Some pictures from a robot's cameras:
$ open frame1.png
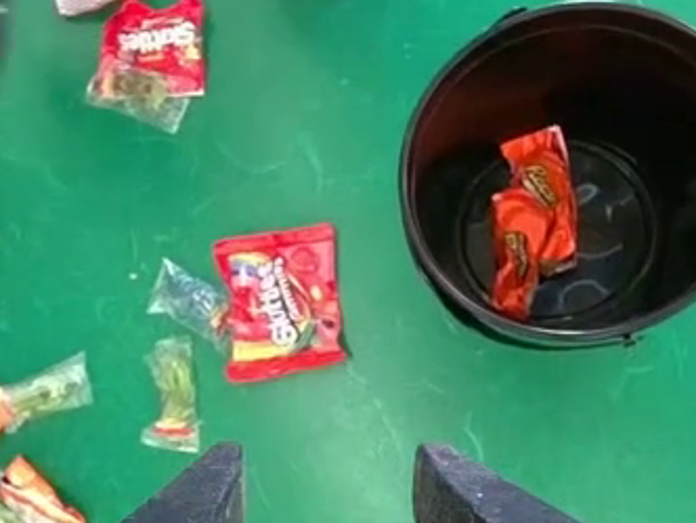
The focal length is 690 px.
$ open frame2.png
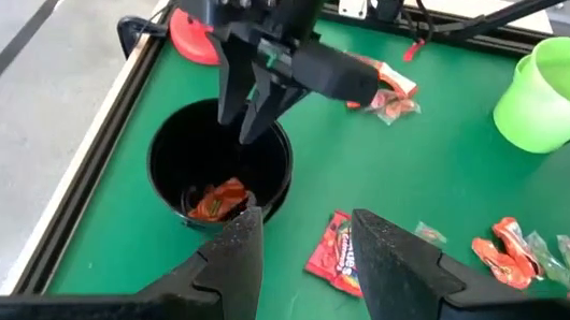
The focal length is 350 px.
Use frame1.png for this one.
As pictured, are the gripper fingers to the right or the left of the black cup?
left
